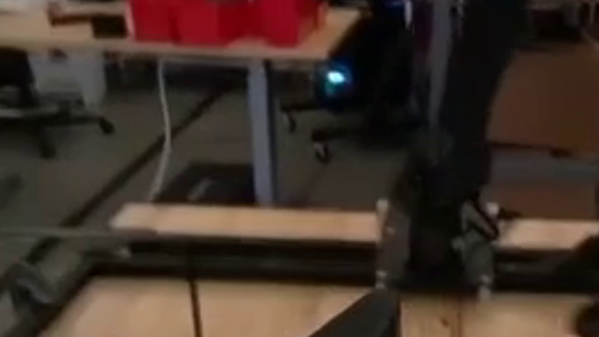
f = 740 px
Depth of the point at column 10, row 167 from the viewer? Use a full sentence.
The point at column 10, row 167 is at a depth of 3.60 meters.
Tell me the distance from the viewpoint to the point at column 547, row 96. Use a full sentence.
Relative to the camera, the point at column 547, row 96 sits at a depth of 2.48 meters.
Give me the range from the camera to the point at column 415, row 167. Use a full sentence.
The estimated depth of the point at column 415, row 167 from the camera is 0.73 meters.
